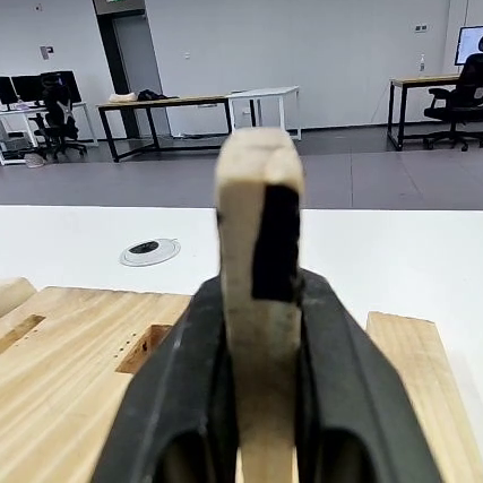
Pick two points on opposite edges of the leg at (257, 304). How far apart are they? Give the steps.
True span ~ 1.3 cm
Endpoints: (223, 304), (296, 304)
Span in the image = 296 - 223 = 73 px
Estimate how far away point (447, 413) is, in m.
0.12
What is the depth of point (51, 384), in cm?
13.6
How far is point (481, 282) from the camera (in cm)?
23.4
